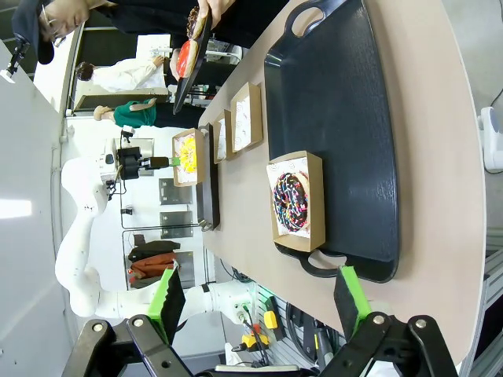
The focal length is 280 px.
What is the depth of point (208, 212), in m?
1.026
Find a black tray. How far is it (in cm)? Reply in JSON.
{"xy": [327, 101], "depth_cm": 39.3}
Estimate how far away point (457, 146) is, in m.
0.215
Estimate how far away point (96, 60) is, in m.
3.687
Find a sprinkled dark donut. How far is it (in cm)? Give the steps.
Position in the image: (288, 192)
Opposite edges: (290, 173), (290, 231)
Size in the image = 231 − 173 = 58 px
Real size ≈ 9.2 cm
Depth = focal length × real size / size in the image = 280 × 9.2 / 58 = 44.4 cm
